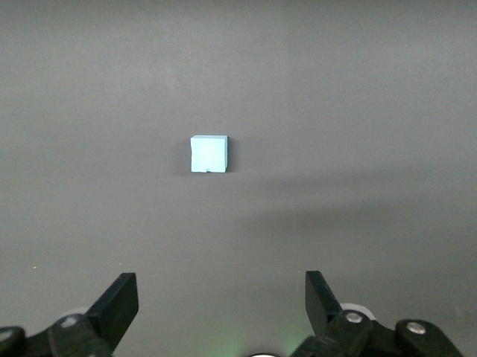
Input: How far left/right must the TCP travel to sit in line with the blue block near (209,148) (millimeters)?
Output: 44 left
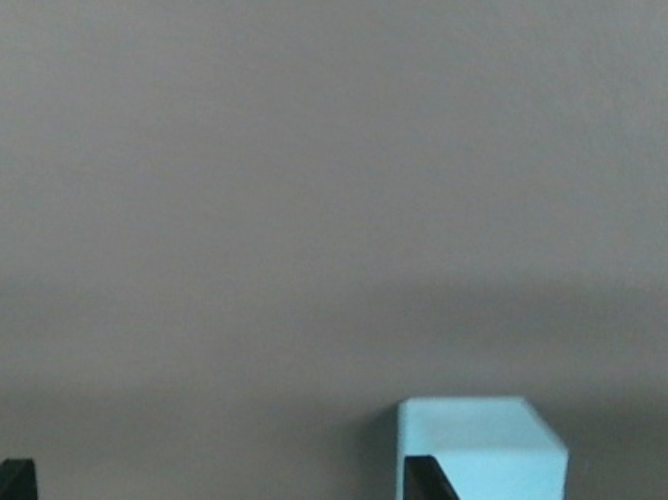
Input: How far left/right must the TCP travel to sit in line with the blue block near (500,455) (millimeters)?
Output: 111 right
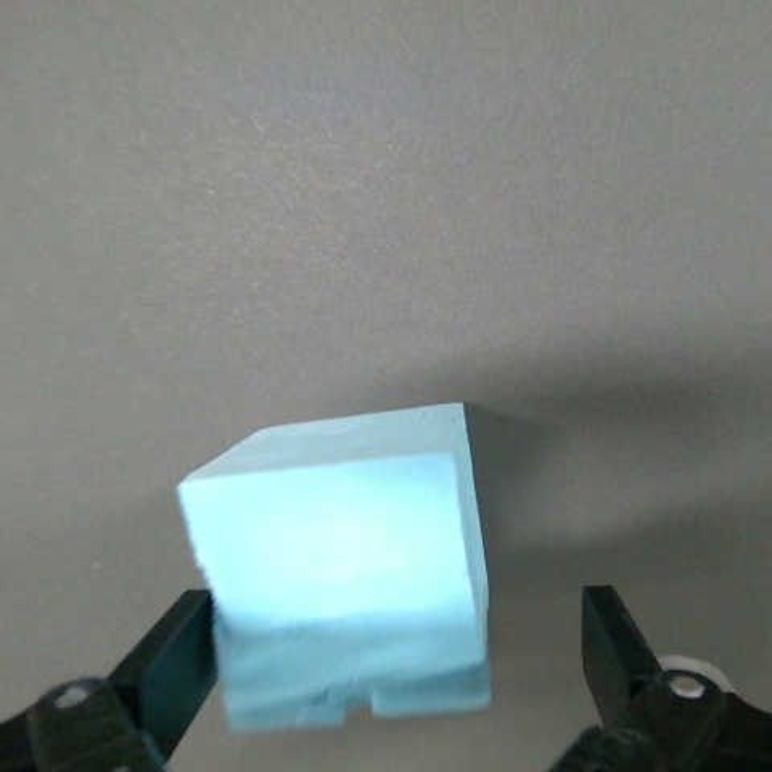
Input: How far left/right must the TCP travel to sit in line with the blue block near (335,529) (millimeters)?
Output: 12 left
